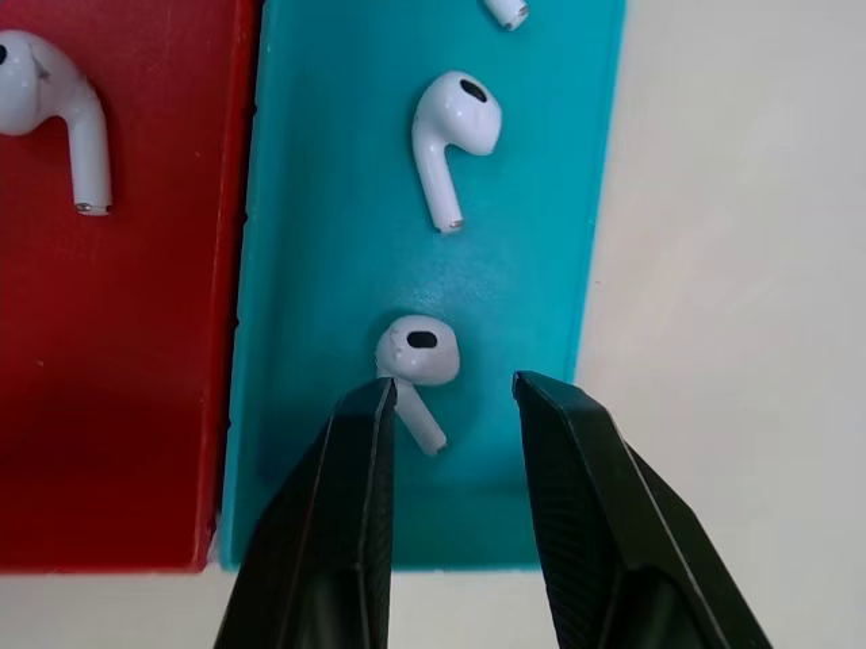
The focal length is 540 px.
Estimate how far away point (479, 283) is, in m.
0.128
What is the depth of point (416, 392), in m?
0.122
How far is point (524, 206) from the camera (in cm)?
12.8
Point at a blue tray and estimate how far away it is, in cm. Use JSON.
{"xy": [313, 271], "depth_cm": 11.5}
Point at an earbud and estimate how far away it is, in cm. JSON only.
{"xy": [417, 354], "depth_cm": 11.5}
